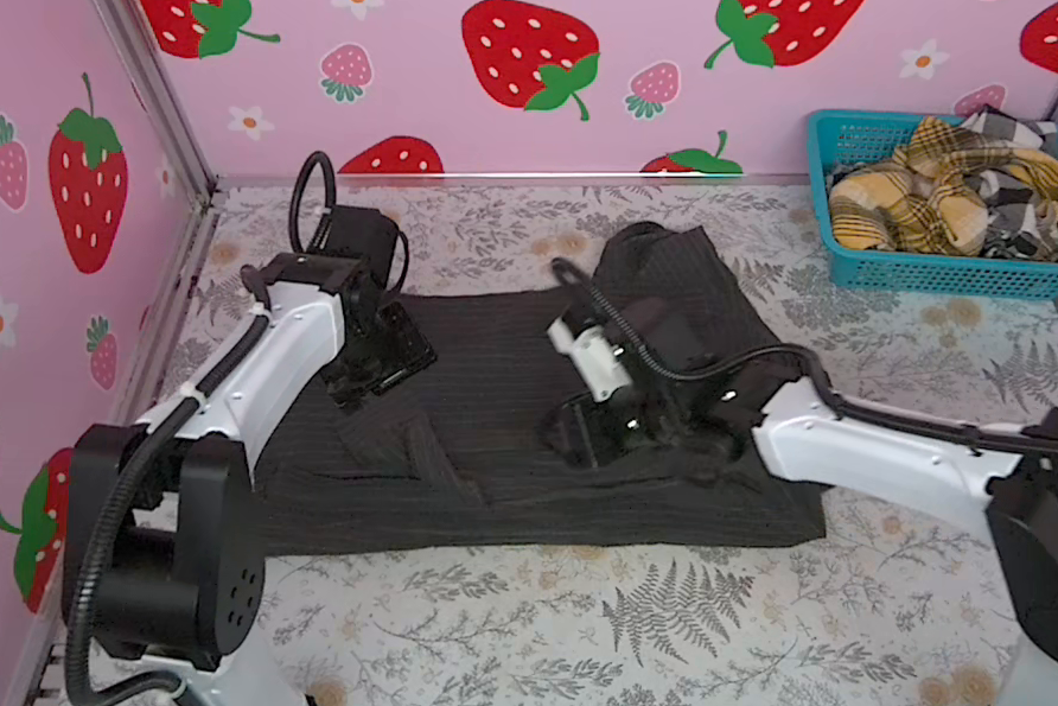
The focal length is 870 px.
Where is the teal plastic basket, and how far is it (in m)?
(839, 138), 1.197 m
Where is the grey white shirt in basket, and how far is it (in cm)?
(1021, 218), 100.4 cm
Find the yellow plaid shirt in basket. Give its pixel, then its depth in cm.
(924, 203), 107.1 cm
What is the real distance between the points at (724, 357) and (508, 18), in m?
0.576
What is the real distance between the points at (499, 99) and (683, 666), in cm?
72.7
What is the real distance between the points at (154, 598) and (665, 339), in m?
0.392
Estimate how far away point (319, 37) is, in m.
1.091
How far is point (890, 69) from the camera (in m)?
1.136
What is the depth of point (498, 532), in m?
0.890
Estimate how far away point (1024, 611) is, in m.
0.499
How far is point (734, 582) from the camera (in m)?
0.880
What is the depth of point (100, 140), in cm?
102.7
